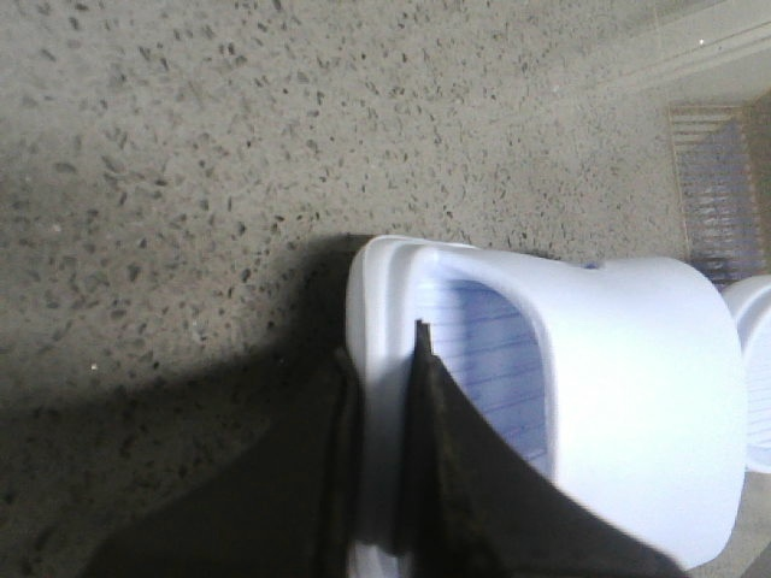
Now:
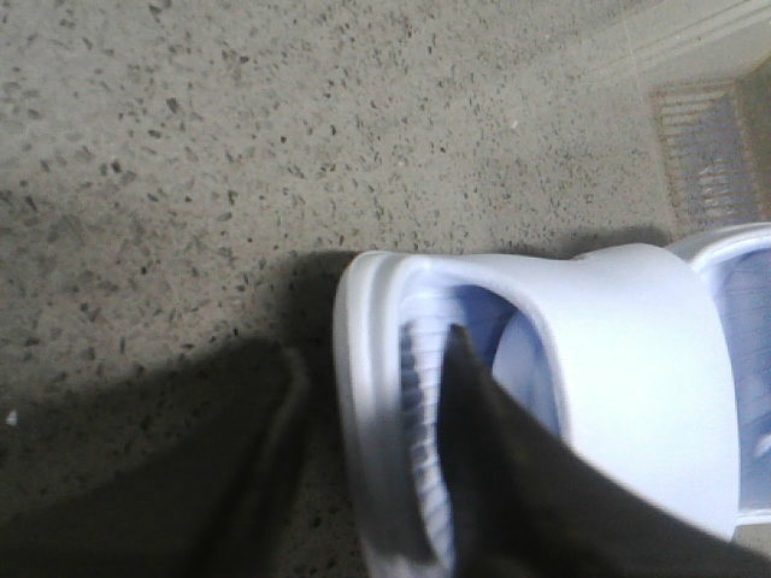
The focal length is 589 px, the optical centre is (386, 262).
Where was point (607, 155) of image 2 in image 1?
[620, 166]
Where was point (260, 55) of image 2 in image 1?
out of view
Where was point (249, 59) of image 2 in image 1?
out of view
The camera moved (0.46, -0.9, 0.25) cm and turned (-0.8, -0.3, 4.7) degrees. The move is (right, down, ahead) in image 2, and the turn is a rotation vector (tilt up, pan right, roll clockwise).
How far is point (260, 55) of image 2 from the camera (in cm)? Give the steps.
In image 1: out of view, so can't triangulate
Estimated depth ≈ 15.3 cm
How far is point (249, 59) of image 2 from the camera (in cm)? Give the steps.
In image 1: out of view, so can't triangulate
Estimated depth ≈ 15.1 cm
